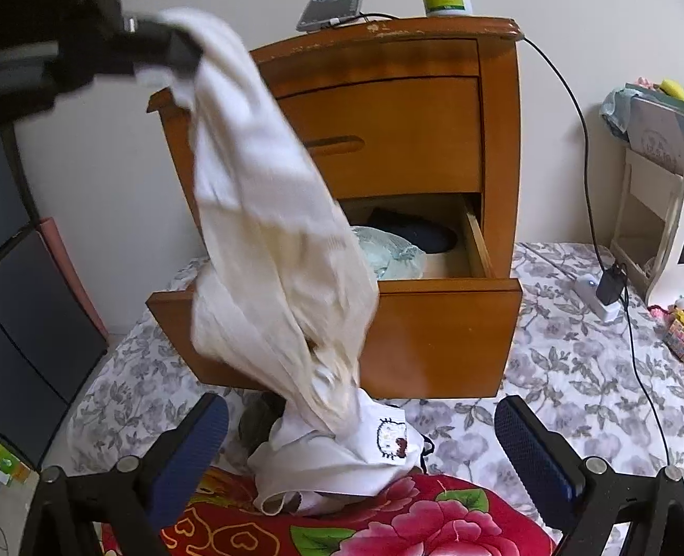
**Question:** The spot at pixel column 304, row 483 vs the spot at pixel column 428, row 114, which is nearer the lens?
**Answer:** The spot at pixel column 304, row 483.

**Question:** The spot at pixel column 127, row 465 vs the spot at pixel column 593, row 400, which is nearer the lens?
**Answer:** The spot at pixel column 127, row 465.

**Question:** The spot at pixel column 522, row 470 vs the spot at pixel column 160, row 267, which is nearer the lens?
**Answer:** The spot at pixel column 522, row 470.

